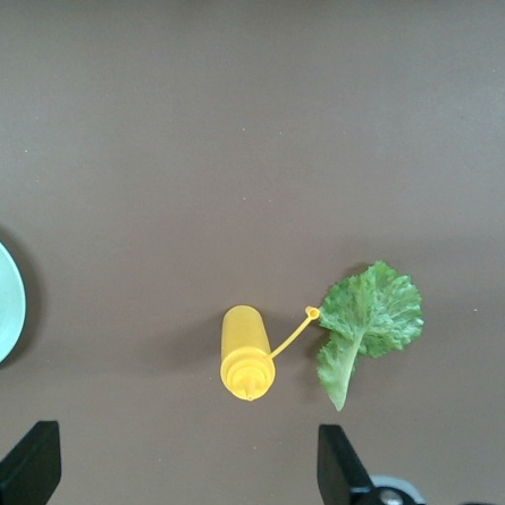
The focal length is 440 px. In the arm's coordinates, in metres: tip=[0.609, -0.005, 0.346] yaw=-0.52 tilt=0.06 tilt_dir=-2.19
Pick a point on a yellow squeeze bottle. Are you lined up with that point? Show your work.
Yellow squeeze bottle: pixel (247, 365)
Spot straight below the gripper: (211, 272)
Error right in the image ≈ 0.034 m
Error up in the image ≈ -0.055 m
Image right, in the arm's axes = (cos(yaw), sin(yaw)) = (cos(-0.52), sin(-0.52)) = (0.868, -0.497)
Image up, in the arm's axes = (-sin(yaw), cos(yaw)) = (0.497, 0.868)
Move = error right × image right + error up × image up = 0.034 × (0.868, -0.497) + (-0.055) × (0.497, 0.868) = (0.002, -0.065) m
New position = tip + move = (0.609, -0.005) + (0.002, -0.065) = (0.611, -0.070) m
Length of the move = √(0.002² + (-0.065)²) = 0.065 m
Lined up (within 0.02 m)? 0.065 ≥ 0.02, so no
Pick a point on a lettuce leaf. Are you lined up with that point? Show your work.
Lettuce leaf: pixel (371, 314)
Spot straight below the gripper: (211, 272)
Error right in the image ≈ 0.181 m
Error up in the image ≈ -0.047 m
Image right, in the arm's axes = (cos(yaw), sin(yaw)) = (cos(-0.52), sin(-0.52)) = (0.868, -0.497)
Image up, in the arm's axes = (-sin(yaw), cos(yaw)) = (0.497, 0.868)
Move = error right × image right + error up × image up = 0.181 × (0.868, -0.497) + (-0.047) × (0.497, 0.868) = (0.134, -0.131) m
New position = tip + move = (0.609, -0.005) + (0.134, -0.131) = (0.743, -0.136) m
Length of the move = √(0.134² + (-0.131)²) = 0.187 m
Lined up (within 0.02 m)? 0.187 ≥ 0.02, so no
